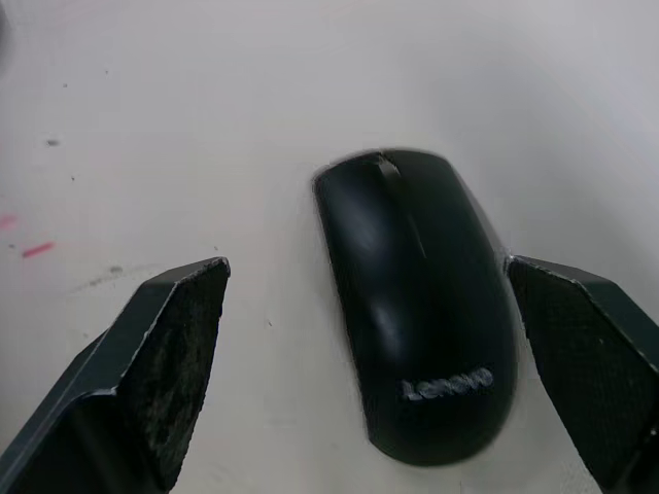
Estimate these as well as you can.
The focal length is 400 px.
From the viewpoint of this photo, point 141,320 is 0.063 m away.
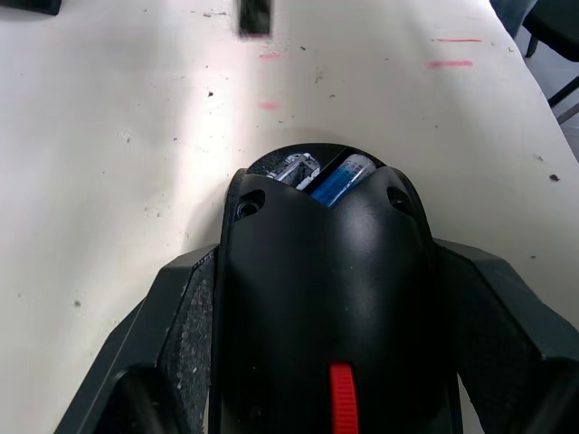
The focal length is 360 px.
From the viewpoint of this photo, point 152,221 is 0.123 m away.
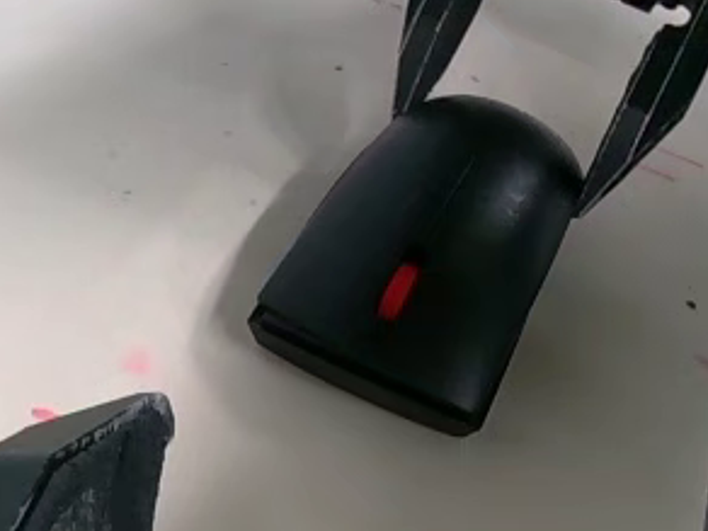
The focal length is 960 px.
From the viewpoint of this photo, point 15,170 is 0.250 m away.
